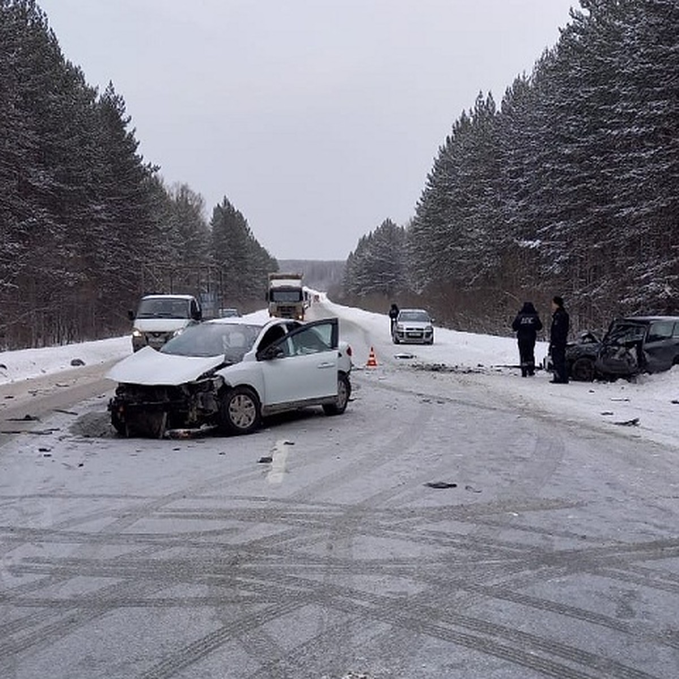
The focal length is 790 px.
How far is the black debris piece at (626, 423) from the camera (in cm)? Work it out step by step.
Edges: (615, 424), (639, 420)
Actual size ~ 37.7 cm
Size in the image = sqrt((639 - 615)**2 + (424 - 420)**2) = 24 px
Distance = focal length * actual size / size in the image = 790 * 37.7 / 24 = 1241.0 cm
